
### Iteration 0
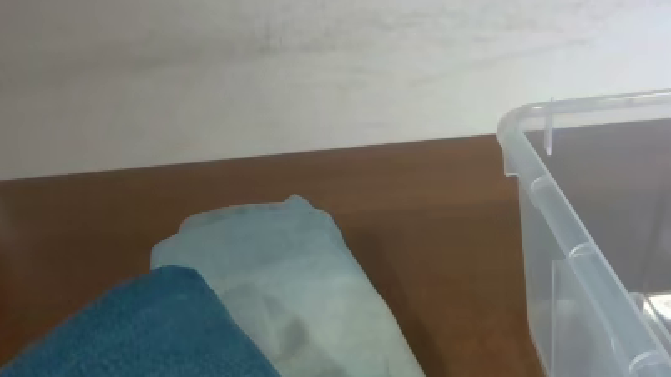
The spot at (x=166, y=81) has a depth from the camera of 62.3 centimeters.
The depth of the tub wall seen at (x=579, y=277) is 17.1 centimeters.
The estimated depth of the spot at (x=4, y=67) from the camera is 63.7 centimeters.
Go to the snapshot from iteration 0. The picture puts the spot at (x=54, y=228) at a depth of 56.5 centimeters.
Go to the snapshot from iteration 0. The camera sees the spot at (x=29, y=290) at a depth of 46.6 centimeters.

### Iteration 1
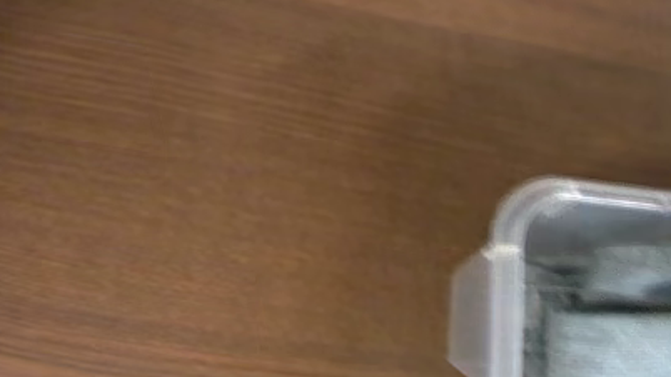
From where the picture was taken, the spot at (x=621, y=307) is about 21.9 centimeters away.
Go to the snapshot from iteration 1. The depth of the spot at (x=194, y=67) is 37.7 centimeters.

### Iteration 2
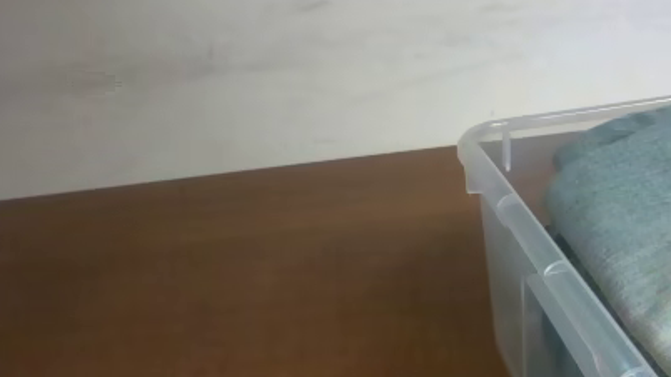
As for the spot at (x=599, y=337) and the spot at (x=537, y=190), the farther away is the spot at (x=537, y=190).
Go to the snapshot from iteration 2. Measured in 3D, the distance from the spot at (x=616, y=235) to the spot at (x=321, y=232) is 30.5 centimeters.
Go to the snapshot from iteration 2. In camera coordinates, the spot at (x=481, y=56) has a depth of 57.8 centimeters.
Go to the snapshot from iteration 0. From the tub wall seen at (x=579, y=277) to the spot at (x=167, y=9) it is 53.1 centimeters.
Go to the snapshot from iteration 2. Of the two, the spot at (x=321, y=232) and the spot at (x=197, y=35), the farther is the spot at (x=197, y=35).
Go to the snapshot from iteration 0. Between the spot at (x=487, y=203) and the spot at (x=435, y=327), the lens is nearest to the spot at (x=435, y=327).
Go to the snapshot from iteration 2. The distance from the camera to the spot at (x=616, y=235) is 21.7 centimeters.
